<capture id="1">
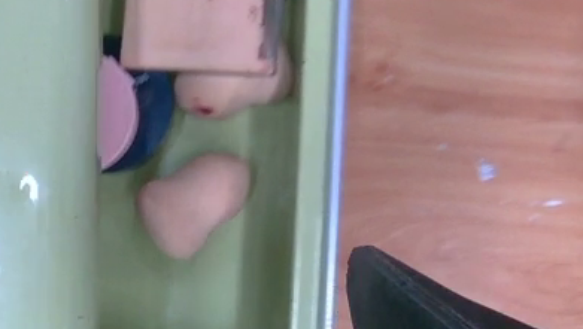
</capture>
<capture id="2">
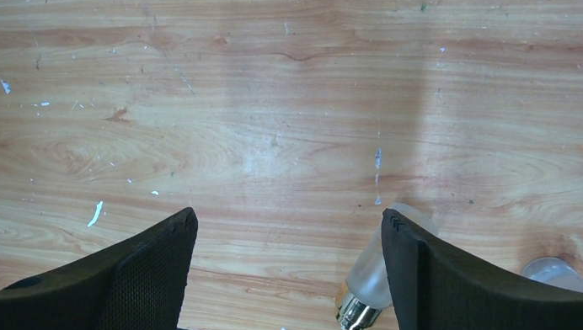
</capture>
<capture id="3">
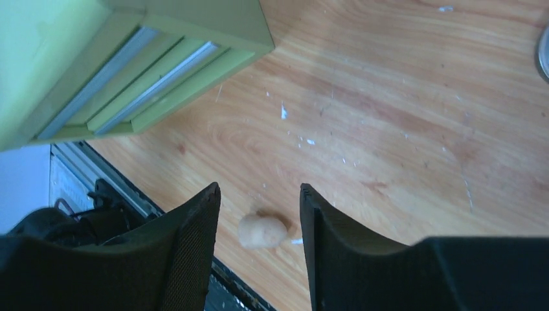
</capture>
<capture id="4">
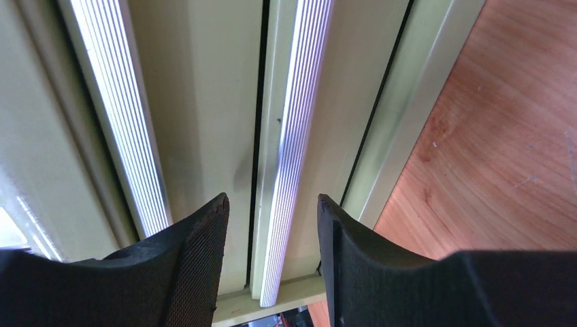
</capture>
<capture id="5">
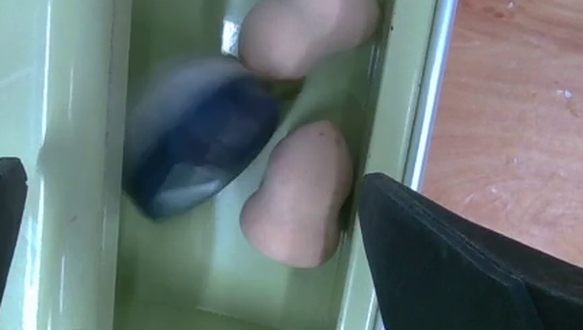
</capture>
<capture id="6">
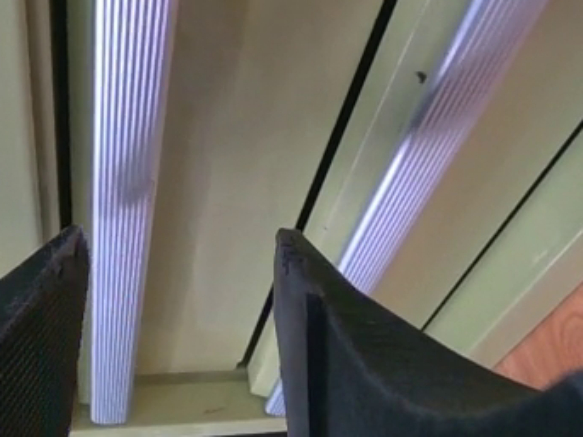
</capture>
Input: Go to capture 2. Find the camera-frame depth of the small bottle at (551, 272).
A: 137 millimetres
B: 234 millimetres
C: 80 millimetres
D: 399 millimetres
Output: B
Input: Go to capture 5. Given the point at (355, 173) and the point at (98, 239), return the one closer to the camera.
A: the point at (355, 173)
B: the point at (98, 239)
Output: B
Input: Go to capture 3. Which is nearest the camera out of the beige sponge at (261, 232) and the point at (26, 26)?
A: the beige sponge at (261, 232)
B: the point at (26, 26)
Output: B
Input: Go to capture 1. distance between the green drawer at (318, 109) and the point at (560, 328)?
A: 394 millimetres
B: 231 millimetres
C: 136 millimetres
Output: B
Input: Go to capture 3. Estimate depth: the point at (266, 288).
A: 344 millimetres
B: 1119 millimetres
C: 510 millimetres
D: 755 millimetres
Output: A
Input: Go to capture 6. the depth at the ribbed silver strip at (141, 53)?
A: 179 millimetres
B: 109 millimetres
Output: B
